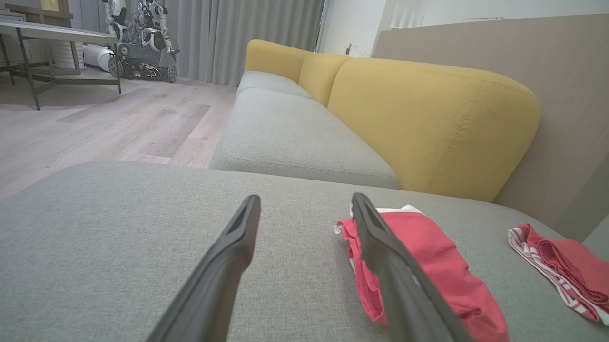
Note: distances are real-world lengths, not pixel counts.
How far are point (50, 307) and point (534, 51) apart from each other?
3.916ft

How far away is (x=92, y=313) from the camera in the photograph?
17.9 centimetres

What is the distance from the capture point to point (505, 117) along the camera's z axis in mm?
595

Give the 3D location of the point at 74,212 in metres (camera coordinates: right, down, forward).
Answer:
(-0.278, 0.038, 0.270)

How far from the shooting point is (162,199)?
320mm

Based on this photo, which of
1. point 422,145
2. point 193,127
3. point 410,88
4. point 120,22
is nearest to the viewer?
point 422,145

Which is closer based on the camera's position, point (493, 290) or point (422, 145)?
point (493, 290)

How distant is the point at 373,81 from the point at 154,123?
1.399m

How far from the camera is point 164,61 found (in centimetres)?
279.0

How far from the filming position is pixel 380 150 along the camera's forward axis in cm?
90.7

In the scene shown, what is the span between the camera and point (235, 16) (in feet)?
9.970

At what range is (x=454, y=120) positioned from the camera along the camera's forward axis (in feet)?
2.021

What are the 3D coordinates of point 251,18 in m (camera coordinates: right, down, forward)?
(-0.712, -2.206, 3.083)

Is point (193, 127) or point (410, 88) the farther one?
point (193, 127)

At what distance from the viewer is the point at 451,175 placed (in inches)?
26.14

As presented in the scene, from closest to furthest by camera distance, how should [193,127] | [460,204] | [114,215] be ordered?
[114,215] → [460,204] → [193,127]

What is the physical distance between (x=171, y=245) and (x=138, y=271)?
0.132ft

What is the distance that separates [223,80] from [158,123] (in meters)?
2.148

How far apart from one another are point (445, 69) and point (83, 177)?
0.942 m

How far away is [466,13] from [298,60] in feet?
5.601

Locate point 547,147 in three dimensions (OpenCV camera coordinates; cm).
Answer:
(71.1, -10.1, 64.9)

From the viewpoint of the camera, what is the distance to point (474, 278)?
0.244m

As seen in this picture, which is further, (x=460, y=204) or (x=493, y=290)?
(x=460, y=204)
